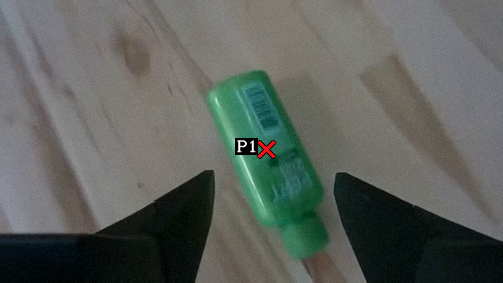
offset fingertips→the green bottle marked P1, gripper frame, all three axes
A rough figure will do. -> left: 0 cm, up: 1 cm, forward: 2 cm
